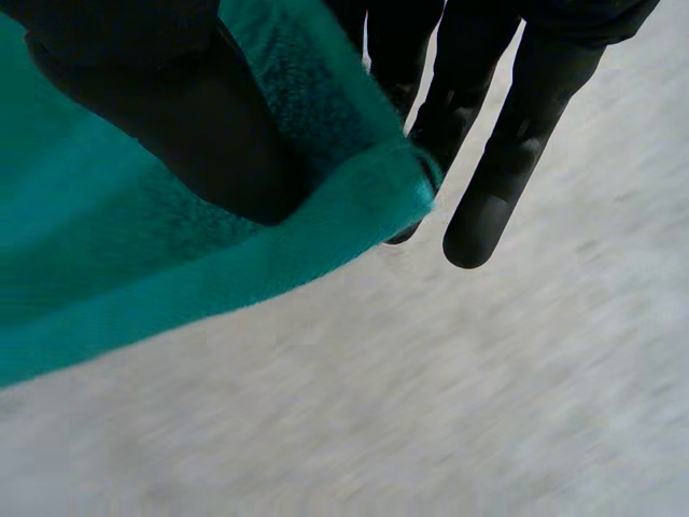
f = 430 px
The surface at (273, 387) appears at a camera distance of 54 centimeters.
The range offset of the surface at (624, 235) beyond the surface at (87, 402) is 21 centimeters.
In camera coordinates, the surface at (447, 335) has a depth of 60 centimeters.
